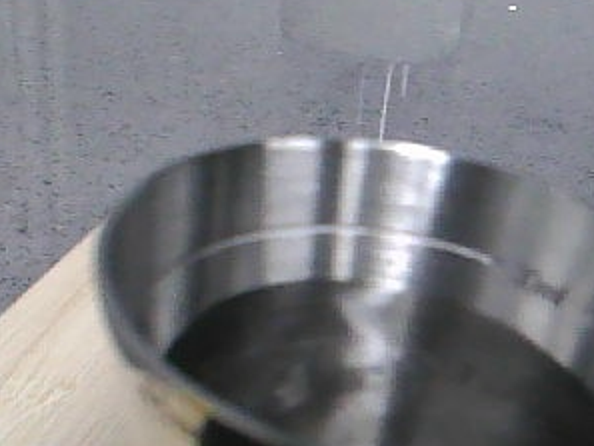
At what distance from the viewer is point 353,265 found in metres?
0.093

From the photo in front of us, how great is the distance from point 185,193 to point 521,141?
0.434 meters

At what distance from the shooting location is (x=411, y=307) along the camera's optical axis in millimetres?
93

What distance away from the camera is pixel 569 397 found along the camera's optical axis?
0.084 m

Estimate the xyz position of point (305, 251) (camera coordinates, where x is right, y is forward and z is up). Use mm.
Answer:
(1, 92, -3)

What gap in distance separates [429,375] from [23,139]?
15.01 inches

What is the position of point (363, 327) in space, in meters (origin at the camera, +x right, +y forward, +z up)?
(0.006, 0.093, -0.010)

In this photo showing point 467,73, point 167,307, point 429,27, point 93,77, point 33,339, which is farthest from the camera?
point 429,27

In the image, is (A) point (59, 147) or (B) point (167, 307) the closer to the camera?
(B) point (167, 307)

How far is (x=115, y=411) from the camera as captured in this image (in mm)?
272

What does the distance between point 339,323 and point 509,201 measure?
2.0cm

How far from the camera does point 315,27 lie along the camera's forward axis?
2.022ft

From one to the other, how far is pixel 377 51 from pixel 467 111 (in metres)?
0.088

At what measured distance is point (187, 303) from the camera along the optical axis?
87mm

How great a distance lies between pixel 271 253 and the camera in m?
0.091

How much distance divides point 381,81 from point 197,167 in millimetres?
475

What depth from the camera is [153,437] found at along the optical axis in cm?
6.2

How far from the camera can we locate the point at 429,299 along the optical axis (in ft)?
0.303

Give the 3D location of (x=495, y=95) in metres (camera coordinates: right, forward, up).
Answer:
(0.112, 0.550, 0.072)

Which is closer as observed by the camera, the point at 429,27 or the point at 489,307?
the point at 489,307

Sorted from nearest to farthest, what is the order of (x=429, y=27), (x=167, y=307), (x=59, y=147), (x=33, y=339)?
(x=167, y=307), (x=33, y=339), (x=59, y=147), (x=429, y=27)

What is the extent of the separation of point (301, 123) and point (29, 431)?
10.17 inches

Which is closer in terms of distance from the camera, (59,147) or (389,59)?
(59,147)
